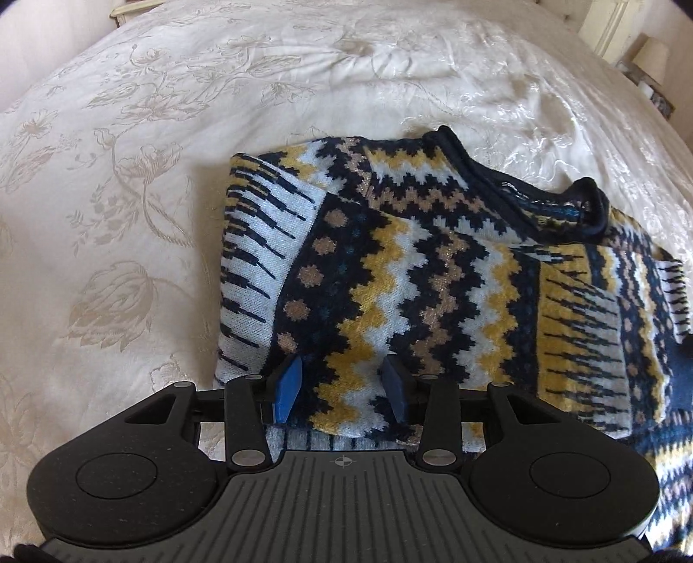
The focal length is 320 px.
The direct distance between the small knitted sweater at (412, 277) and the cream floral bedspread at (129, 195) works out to 18 centimetres.
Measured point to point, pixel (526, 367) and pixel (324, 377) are 11 centimetres apart.
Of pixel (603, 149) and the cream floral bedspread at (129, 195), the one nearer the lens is the cream floral bedspread at (129, 195).
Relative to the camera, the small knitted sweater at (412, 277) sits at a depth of 16 centimetres.
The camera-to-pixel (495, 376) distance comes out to 14 centimetres.
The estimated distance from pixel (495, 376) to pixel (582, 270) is 12 centimetres.
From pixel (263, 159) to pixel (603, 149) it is 45 centimetres.
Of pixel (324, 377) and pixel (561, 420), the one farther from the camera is pixel (324, 377).
